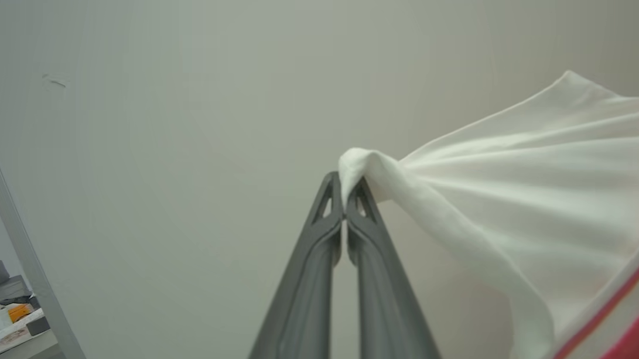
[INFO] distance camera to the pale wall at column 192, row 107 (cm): 31.3
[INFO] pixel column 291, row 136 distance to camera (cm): 32.9
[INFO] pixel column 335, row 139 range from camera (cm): 34.4
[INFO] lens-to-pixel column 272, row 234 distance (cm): 37.5
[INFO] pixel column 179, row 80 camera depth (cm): 30.9
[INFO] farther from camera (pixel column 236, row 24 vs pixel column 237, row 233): pixel column 237, row 233
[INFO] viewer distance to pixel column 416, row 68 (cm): 34.7
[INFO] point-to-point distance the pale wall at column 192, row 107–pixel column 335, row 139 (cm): 16.4
